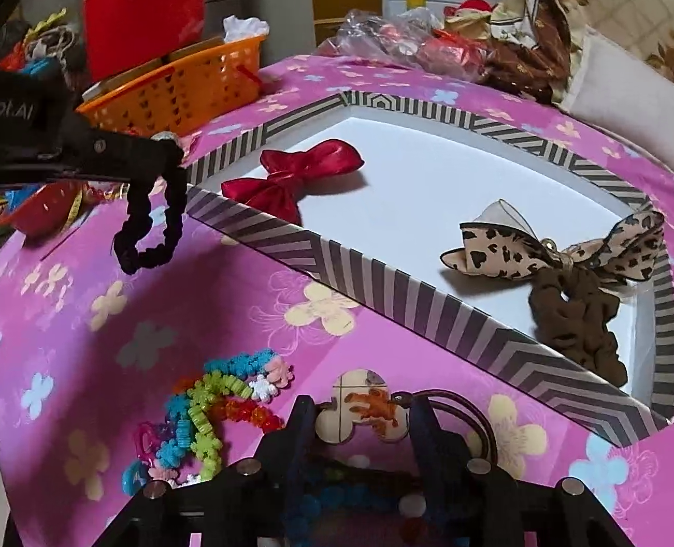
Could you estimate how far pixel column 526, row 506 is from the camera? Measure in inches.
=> 2.0 in
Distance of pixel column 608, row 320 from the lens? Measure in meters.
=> 0.112 m
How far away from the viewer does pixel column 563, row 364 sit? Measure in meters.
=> 0.089 m
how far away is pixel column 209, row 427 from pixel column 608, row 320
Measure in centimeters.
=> 18.7 cm
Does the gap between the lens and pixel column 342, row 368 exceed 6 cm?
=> yes
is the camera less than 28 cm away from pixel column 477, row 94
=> no
